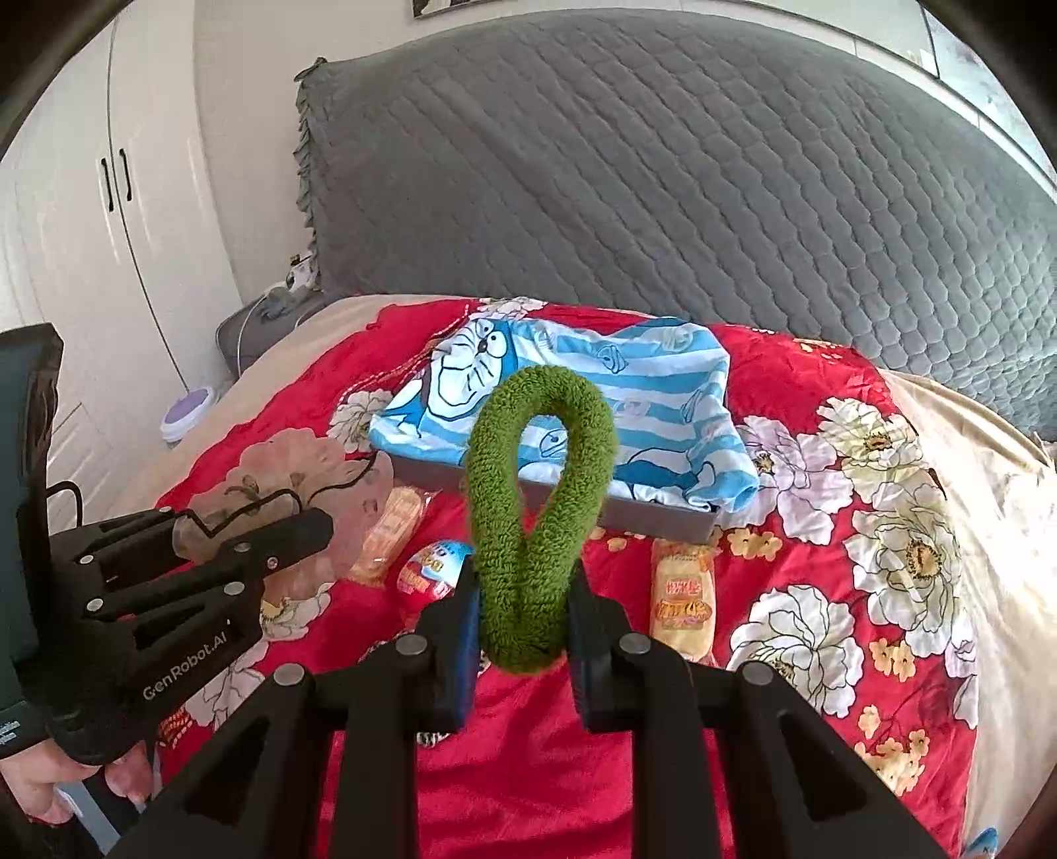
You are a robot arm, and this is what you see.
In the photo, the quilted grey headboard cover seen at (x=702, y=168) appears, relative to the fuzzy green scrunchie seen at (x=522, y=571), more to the right.
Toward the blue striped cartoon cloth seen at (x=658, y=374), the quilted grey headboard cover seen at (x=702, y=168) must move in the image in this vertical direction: down.
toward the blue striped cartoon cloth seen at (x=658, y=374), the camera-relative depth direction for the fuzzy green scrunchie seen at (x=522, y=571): farther
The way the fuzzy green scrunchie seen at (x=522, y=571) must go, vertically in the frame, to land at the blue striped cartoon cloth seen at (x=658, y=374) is up.
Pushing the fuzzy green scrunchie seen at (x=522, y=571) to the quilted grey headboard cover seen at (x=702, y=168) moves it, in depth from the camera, farther
